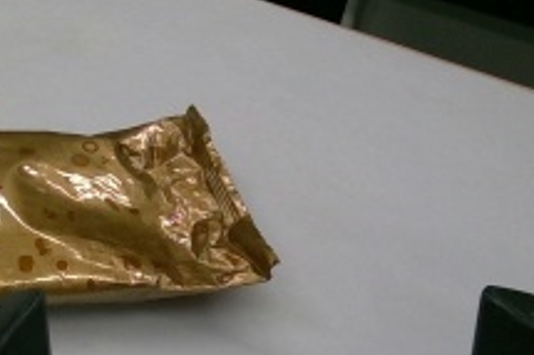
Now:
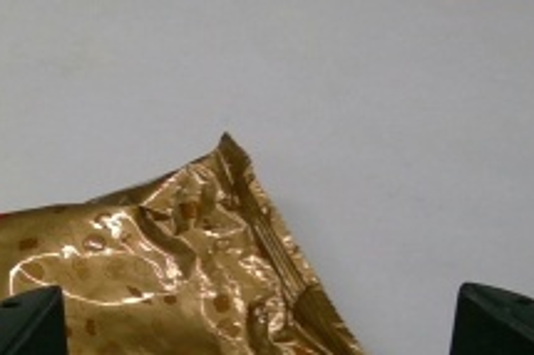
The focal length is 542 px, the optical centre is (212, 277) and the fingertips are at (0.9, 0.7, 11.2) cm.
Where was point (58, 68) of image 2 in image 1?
[51, 46]
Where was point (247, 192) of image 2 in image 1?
[203, 149]
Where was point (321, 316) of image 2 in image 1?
[248, 235]
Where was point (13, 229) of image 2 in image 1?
[15, 140]
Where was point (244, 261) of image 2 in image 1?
[196, 192]
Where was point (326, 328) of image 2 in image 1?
[251, 243]
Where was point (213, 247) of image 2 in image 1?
[172, 180]
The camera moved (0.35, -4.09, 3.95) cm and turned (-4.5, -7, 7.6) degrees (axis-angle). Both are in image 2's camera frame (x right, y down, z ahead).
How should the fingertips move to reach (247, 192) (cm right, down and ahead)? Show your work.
Match in image 1: (203, 149)
Lens distortion: small
Without the rotation = (203, 149) rotated by (4.5, 7, -7.6) degrees = (250, 101)
Disparity in y = 101 - 192 = -91 px
Pixels from centre = 101 - 277 = -176 px
Depth = (focal length * move down - pixels from centre * move ahead) / disparity = (542 * (-4.09) - (-176) * 3.95) / (-91) = (-2216.78 - (-695.2)) / (-91) = -1521.58 / (-91) = 16.7 cm
Right of the camera = (x - centre x) * depth / focal length = (247 - 212) * 16.7 / 542 = 1.1 cm
Down from the camera = (y - centre y) * depth / focal length = (192 - 277) * 16.7 / 542 = -2.6 cm
From the fingertips = (right, down, depth) - fingertips = (1.1, -2.6, 16.7) - (0.9, 0.7, 11.2) = (0.2, -3.3, 5.5) cm
If I closed now, would that point be between the fingertips? no
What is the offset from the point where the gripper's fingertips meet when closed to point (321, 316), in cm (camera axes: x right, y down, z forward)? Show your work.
Match in image 1: (248, 235)
Lens distortion: small
Without the rotation = (248, 235) rotated by (4.5, 7, -7.6) degrees = (307, 182)
Disparity in y = 182 - 316 = -134 px
Pixels from centre = 182 - 277 = -95 px
Depth = (focal length * move down - pixels from centre * move ahead) / disparity = (542 * (-4.09) - (-95) * 3.95) / (-134) = (-2216.78 - (-375.25)) / (-134) = -1841.53 / (-134) = 13.7 cm
Right of the camera = (x - centre x) * depth / focal length = (321 - 212) * 13.7 / 542 = 2.8 cm
Down from the camera = (y - centre y) * depth / focal length = (316 - 277) * 13.7 / 542 = 1.0 cm
From the fingertips = (right, down, depth) - fingertips = (2.8, 1.0, 13.7) - (0.9, 0.7, 11.2) = (1.9, 0.3, 2.5) cm
If I closed now, would that point be between the fingertips? no
